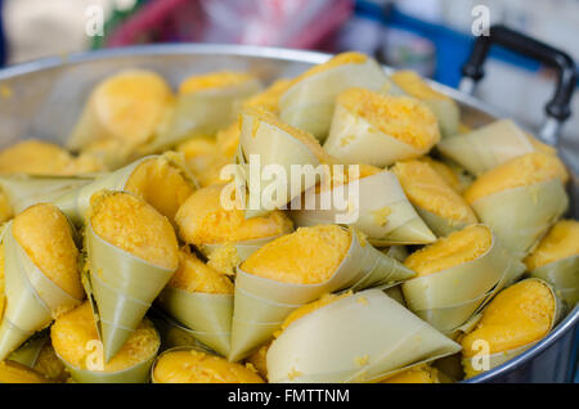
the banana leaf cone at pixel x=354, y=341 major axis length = 8.9cm
